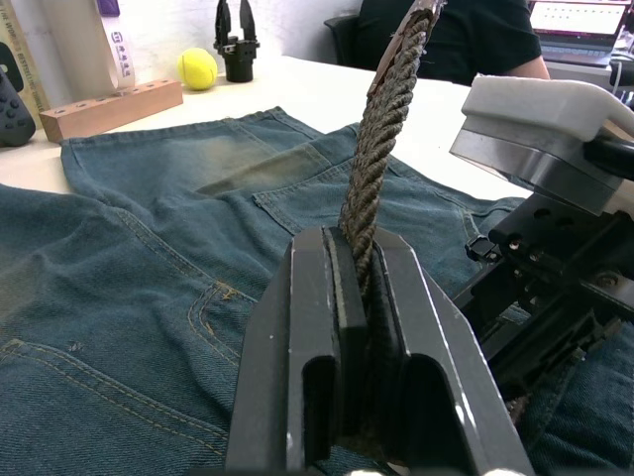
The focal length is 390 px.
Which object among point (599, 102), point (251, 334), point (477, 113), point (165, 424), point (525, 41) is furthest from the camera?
point (525, 41)

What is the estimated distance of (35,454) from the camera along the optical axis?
16.8 centimetres

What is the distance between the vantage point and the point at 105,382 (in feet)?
0.648

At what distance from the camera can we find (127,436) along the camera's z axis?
0.176 m

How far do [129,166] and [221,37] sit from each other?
1.368 ft

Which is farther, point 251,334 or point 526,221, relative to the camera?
point 526,221

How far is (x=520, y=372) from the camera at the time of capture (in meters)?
0.149

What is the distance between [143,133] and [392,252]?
48.5 cm

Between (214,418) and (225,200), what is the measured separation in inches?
7.99

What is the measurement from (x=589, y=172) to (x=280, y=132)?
43.4 cm

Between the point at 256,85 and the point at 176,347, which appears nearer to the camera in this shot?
the point at 176,347

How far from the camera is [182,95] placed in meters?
0.660

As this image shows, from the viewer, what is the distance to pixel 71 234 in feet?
0.932

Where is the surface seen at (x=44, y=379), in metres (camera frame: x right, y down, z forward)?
(-0.142, 0.073, 0.196)

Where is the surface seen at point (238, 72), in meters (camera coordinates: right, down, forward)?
(-0.152, -0.318, 0.732)

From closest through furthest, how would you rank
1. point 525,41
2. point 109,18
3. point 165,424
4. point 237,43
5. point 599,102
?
point 599,102
point 165,424
point 109,18
point 237,43
point 525,41

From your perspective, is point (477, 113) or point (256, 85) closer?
point (477, 113)

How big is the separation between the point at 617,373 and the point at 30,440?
298 mm

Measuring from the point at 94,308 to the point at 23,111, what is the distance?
375 mm

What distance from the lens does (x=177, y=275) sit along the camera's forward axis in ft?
0.852

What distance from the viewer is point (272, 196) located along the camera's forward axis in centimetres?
35.4

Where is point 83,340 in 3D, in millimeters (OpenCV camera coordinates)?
(-134, 59, 217)

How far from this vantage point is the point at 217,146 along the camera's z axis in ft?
1.523
